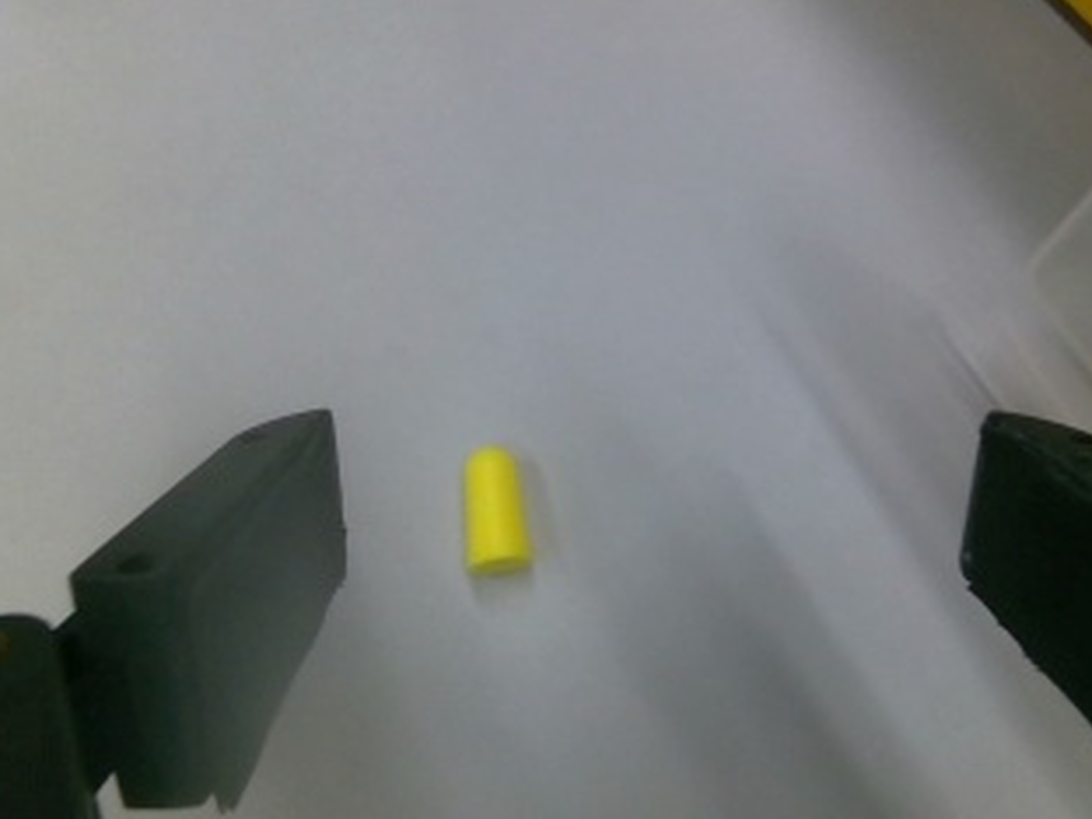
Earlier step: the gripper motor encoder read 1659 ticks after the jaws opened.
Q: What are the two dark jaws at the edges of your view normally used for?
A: They are normally used for gripping and holding objects.
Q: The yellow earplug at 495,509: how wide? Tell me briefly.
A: roughly 1.1 centimeters
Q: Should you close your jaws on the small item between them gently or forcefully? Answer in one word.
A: Gently
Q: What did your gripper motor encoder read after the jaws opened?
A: It read 1659 ticks.
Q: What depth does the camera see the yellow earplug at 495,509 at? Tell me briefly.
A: Depth: 14.4 centimeters.
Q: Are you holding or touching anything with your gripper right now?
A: No, your gripper is open and isn't holding anything.
